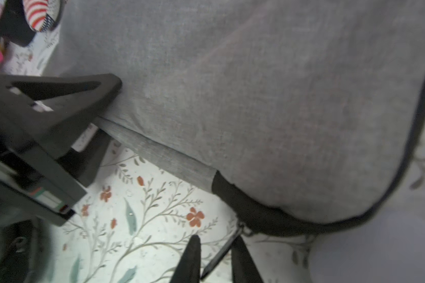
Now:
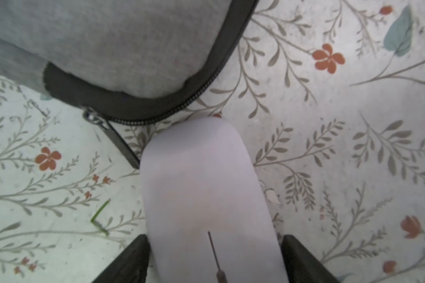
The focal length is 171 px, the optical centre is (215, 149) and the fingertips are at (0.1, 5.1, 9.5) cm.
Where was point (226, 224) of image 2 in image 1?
out of view
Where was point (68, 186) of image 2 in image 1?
[210, 243]
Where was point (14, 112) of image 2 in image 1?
[171, 179]
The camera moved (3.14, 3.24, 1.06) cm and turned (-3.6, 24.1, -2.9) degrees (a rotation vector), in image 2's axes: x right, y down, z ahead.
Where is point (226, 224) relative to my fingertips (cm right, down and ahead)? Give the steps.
Same point in image 1: out of view, so can't triangulate
Depth by eye ≈ 8.3 cm
Right of the camera ≈ 0.5 cm
Down from the camera ≈ 3.4 cm
From the fingertips = (right, down, depth) - fingertips = (0.5, 3.4, 8.3) - (0.1, 5.1, 9.5) = (0.4, -1.7, -1.2) cm
If I closed now, would that point be between the fingertips? no
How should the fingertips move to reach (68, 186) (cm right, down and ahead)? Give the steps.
Same point in image 1: (210, 243)
Lens distortion: small
Without the rotation = (210, 243) rotated by (3.6, -24.1, 2.9) degrees = (129, 237)
Disparity in x = 129 - 68 = 61 px
Pixels from centre = 129 - 215 = -86 px
Depth = (focal length × move right - pixels from centre × move ahead) / disparity = (171 × 3.14 - (-86) × 1.06) / 61 = (536.94 - (-91.16)) / 61 = 628.1 / 61 = 10.3 cm
Right of the camera = (x - centre x) × depth / focal length = (68 - 215) × 10.3 / 171 = -8.9 cm
Down from the camera = (y - centre y) × depth / focal length = (186 - 149) × 10.3 / 171 = 2.2 cm
From the fingertips = (right, down, depth) - fingertips = (-8.9, 2.2, 10.3) - (0.1, 5.1, 9.5) = (-9.0, -2.9, 0.8) cm
If I closed now, would that point be between the fingertips? no
